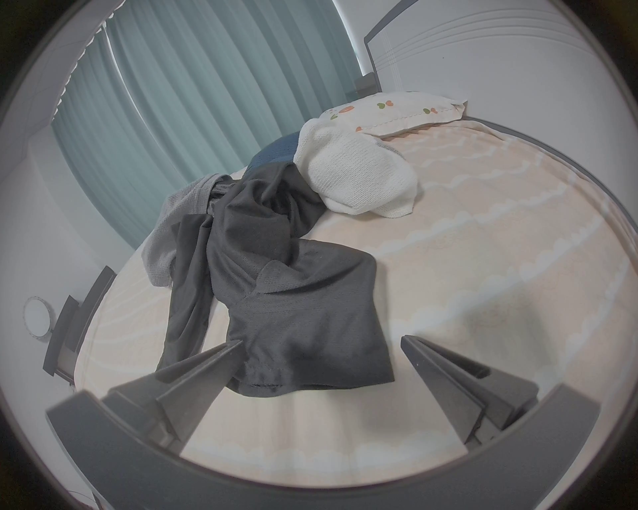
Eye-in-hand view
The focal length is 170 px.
In terms of distance from the camera, by what margin does the spot at 474,201 exceed the spot at 477,271 (cm)?
4.6 cm
In terms of distance from the camera, by what margin does the spot at 226,168 exceed the spot at 221,230 (cm)?
111.2 cm
In terms of distance from the camera, by what margin does the spot at 268,134 exceed the spot at 256,257 (cm)?
97.3 cm
depth from camera for the spot at 280,387
(in cm)
10.2 cm
Measure the straight-line distance from the spot at 221,230 to the spot at 226,168. (in cm)
149.1 cm
Please determine how far apart the spot at 256,257 and the spot at 474,201 are. (in cm)
25.1 cm
